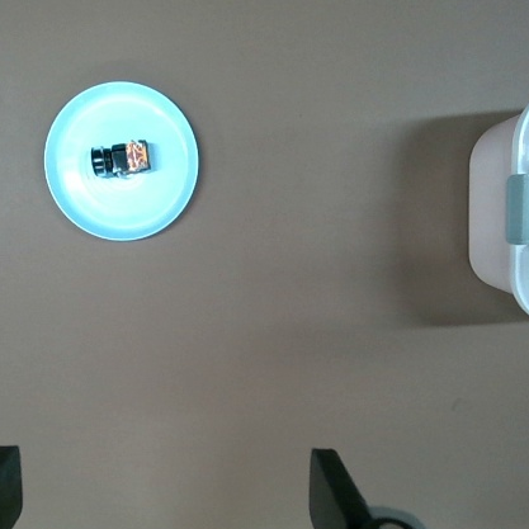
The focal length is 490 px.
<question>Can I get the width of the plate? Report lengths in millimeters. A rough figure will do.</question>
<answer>Around 184 mm</answer>
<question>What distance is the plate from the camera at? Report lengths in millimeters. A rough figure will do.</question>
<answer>Around 608 mm</answer>
